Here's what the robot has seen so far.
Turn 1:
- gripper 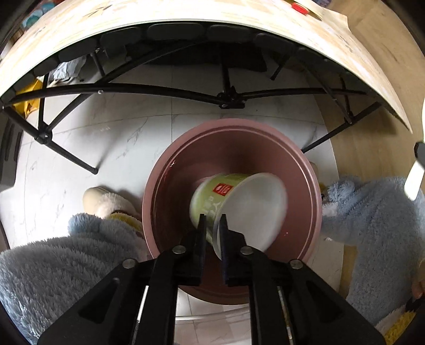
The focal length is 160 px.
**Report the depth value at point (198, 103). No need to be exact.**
Approximately 23 in

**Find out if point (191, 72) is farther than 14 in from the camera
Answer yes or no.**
Yes

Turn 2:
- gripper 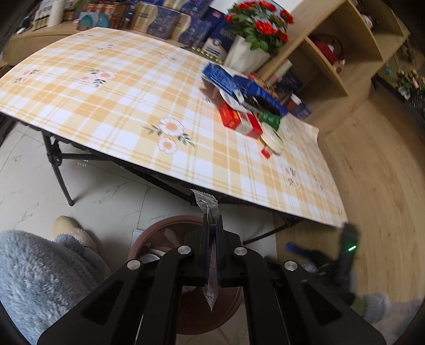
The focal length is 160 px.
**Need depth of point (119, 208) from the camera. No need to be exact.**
Approximately 22 in

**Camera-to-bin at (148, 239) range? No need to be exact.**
Approximately 11 in

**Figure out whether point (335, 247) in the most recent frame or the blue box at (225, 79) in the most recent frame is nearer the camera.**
The blue box at (225, 79) in the most recent frame

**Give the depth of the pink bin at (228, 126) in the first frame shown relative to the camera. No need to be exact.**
Approximately 9 in

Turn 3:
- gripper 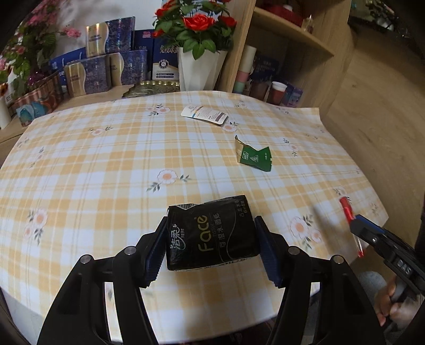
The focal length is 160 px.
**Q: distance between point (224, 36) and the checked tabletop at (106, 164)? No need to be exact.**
Approximately 19 in

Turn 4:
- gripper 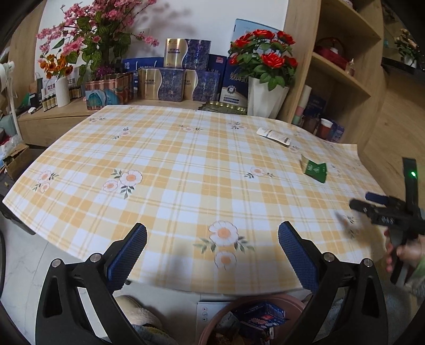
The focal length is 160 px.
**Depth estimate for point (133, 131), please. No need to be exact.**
Approximately 15 in

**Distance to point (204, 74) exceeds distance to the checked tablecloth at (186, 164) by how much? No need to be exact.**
Approximately 15 in

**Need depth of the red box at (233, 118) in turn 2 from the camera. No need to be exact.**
Approximately 11 in

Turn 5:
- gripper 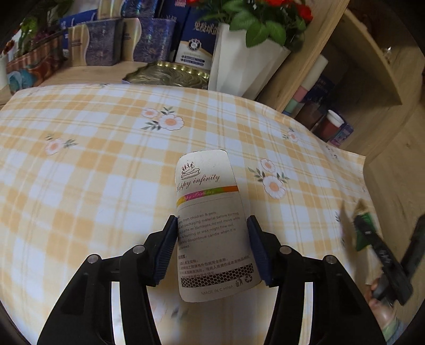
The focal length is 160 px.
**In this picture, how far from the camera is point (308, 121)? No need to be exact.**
Approximately 17 in

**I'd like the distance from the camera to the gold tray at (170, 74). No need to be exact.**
Approximately 15 in

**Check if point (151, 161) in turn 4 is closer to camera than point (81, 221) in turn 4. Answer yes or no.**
No

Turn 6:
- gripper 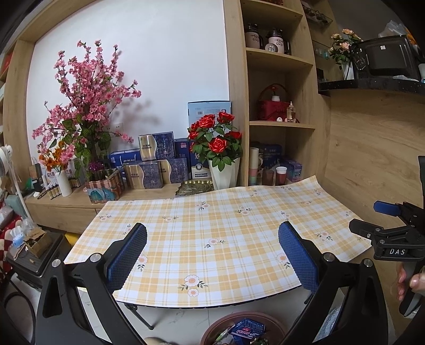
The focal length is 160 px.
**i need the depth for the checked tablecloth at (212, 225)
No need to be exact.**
Approximately 23 in

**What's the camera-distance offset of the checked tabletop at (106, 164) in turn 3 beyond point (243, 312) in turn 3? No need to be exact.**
Approximately 4 in

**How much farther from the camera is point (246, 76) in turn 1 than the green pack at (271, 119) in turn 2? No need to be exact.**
12 in

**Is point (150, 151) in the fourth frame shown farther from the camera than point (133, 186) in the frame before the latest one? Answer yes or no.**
Yes

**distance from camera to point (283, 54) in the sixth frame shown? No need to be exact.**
Approximately 23 in

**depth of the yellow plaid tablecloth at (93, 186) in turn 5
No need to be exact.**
Approximately 5 in

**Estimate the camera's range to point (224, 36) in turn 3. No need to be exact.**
Approximately 14 in

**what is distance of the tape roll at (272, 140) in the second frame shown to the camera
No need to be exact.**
Approximately 13 in

